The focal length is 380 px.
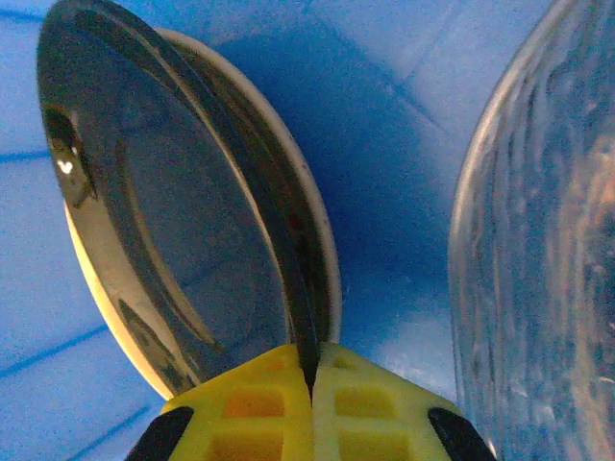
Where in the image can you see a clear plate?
(538, 240)

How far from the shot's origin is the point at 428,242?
97 mm

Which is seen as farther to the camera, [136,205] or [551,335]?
[136,205]

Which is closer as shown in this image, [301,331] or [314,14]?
[301,331]

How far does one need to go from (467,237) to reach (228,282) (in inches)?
3.08

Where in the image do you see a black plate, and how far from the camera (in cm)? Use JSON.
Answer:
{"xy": [144, 202], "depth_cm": 14.6}

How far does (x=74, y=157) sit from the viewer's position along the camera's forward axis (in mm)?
147

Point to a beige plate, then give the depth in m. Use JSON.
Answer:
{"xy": [325, 240], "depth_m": 0.096}

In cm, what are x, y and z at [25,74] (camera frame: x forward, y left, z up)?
(16.5, 12.3, 6.9)

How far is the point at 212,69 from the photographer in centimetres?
9.9

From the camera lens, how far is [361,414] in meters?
0.071

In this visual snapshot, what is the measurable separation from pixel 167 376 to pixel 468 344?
127 millimetres

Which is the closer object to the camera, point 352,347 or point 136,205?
point 352,347

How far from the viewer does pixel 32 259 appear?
0.578 feet

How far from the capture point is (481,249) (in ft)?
0.293

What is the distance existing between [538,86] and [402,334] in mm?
71

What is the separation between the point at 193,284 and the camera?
0.145 m

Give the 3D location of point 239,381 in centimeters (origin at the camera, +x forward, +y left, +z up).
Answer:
(7.2, 1.3, -2.9)

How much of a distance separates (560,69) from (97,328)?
21.9 centimetres

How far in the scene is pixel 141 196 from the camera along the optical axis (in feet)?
0.478
